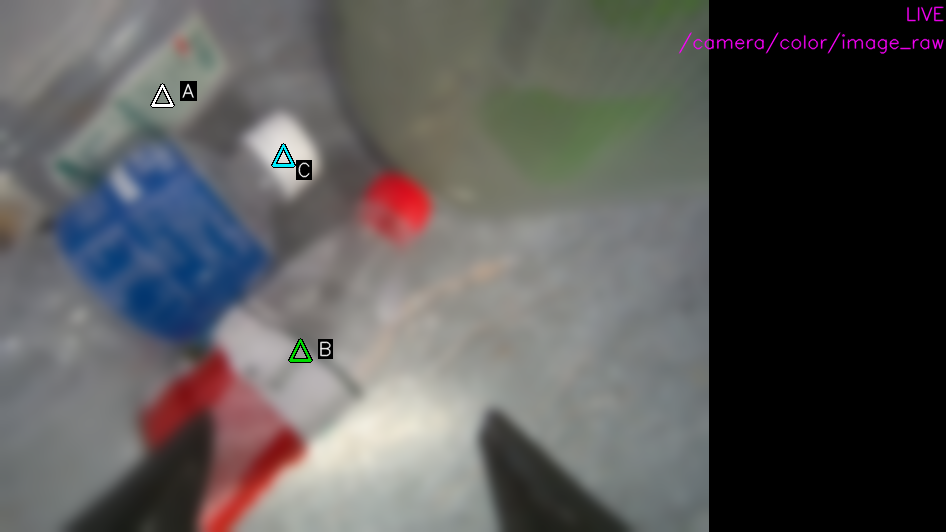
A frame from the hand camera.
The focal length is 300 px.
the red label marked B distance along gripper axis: 2.4 cm
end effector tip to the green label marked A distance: 12.9 cm
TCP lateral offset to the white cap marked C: 2.1 cm left
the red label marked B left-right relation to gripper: Left
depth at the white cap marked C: 12.1 cm
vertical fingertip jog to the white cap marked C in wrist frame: 6.9 cm up
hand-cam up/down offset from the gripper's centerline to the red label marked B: 1.1 cm up
